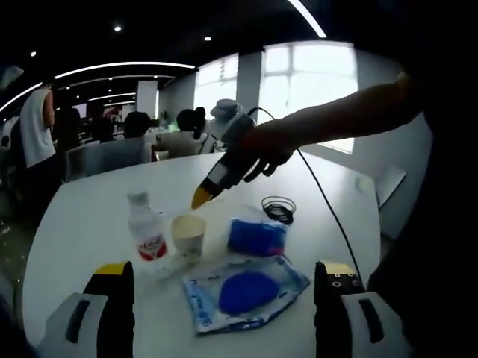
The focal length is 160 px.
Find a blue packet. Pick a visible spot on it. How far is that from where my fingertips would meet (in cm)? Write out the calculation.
Where the fingertips would meet: pixel (229, 250), depth ≈ 12.4 cm
Blue packet: pixel (256, 237), depth ≈ 35.0 cm
Ahead = object depth - fingertip depth = 35.0 - 12.4 = 22.6 cm
Right of the fingertips ≈ 5.7 cm
Down from the fingertips ≈ 6.1 cm
Total distance = sqrt(ahead^2 + right^2 + down^2) = sqrt(22.6^2 + 5.7^2 + 6.1^2) = 24.1 cm
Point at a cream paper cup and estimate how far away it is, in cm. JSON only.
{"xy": [188, 233], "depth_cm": 28.4}
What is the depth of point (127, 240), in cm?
32.7
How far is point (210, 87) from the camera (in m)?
3.343
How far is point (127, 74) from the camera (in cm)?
298.0
